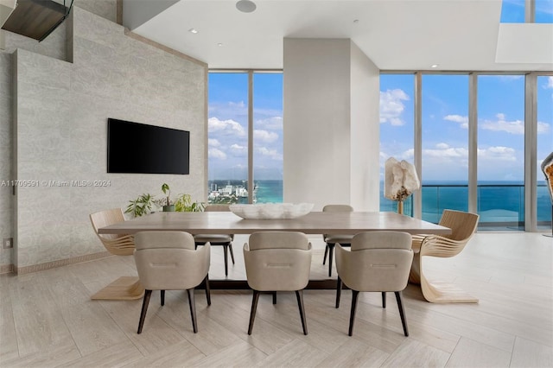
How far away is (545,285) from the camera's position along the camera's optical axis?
3074 millimetres

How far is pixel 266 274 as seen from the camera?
201cm

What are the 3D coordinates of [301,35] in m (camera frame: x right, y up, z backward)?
(0.39, 2.28, -4.59)

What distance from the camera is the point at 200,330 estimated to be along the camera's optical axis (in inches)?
83.9

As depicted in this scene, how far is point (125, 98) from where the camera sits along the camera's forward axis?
14.8 feet

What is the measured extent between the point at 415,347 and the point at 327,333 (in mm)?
564

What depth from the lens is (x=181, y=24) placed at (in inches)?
168

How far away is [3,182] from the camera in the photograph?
3.48 meters

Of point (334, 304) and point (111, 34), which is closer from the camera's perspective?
point (334, 304)

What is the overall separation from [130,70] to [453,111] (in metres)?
5.96

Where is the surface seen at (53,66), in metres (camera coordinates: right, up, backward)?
(-2.77, 1.46, -3.70)

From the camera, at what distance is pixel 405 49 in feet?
16.3

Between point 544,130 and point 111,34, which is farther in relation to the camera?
point 544,130

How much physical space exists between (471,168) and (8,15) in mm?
6984

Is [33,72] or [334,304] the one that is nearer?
[334,304]

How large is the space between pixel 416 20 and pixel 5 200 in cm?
567

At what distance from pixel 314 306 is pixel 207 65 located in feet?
16.2

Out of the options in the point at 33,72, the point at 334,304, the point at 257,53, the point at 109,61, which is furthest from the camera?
the point at 257,53

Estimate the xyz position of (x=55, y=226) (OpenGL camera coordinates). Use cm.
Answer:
(-278, -54, -376)

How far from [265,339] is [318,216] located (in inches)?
51.9

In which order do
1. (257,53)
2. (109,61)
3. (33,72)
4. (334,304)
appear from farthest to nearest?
(257,53) > (109,61) > (33,72) > (334,304)

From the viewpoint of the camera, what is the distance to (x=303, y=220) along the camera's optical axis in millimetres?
2693

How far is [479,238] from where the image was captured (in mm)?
5426
